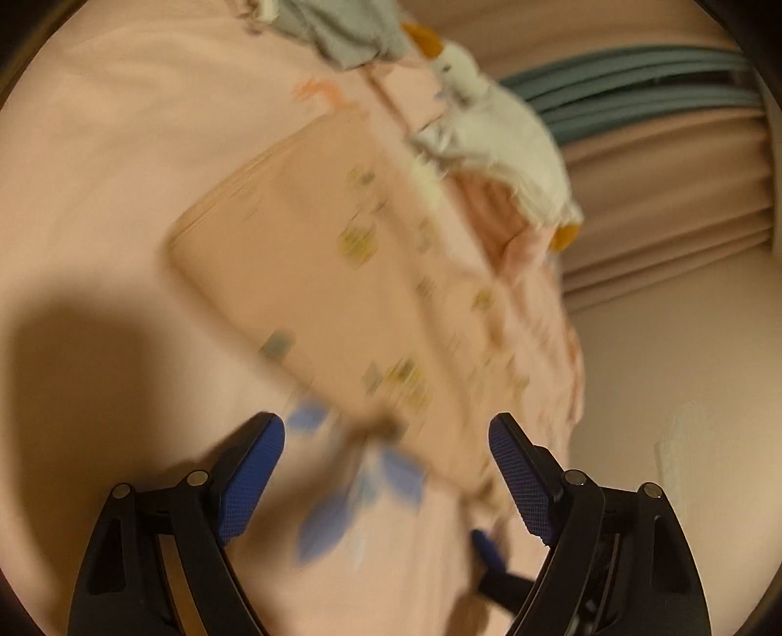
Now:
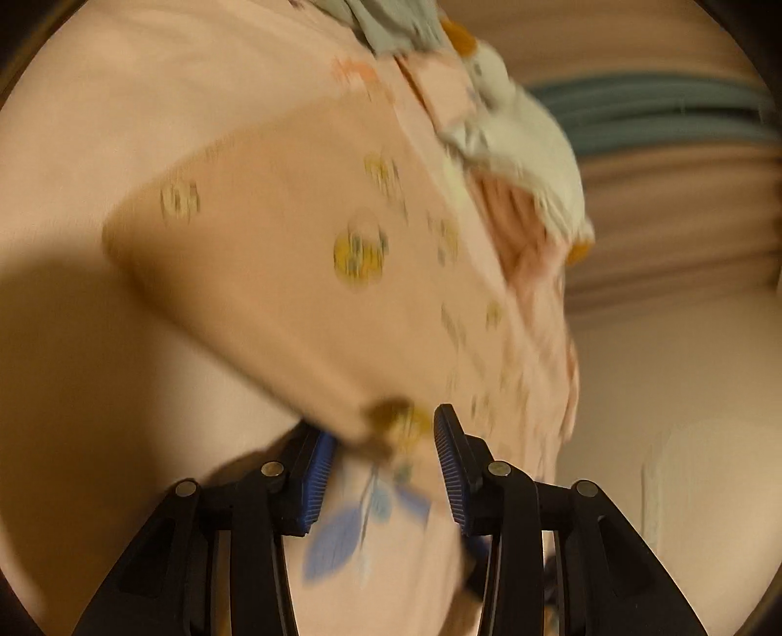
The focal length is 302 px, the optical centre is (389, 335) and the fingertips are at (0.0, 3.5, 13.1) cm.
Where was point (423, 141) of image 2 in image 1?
[396, 146]
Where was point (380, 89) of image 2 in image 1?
[350, 107]
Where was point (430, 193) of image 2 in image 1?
[408, 194]
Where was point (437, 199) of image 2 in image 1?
[414, 199]
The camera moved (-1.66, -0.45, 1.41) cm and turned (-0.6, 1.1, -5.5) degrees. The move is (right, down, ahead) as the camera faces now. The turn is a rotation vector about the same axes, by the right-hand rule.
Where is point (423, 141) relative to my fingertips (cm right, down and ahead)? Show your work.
Same point in image 1: (396, 146)
Lens distortion: too large to triangulate
Estimated depth: about 25.0 cm
Right of the camera: about 3.4 cm
Down from the camera: about -19.0 cm
From the fingertips = (right, down, depth) - fingertips = (3.4, -19.0, 25.0) - (0.0, 3.5, 13.1) = (3.4, -22.5, 11.9) cm
Would the fingertips close on that exact spot? no
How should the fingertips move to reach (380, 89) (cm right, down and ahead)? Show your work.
Same point in image 1: (350, 107)
Lens distortion: too large to triangulate
Estimated depth: about 19.1 cm
Right of the camera: about -0.7 cm
Down from the camera: about -20.7 cm
From the fingertips = (right, down, depth) - fingertips = (-0.7, -20.7, 19.1) - (0.0, 3.5, 13.1) = (-0.7, -24.2, 6.0) cm
Would the fingertips close on that exact spot? no
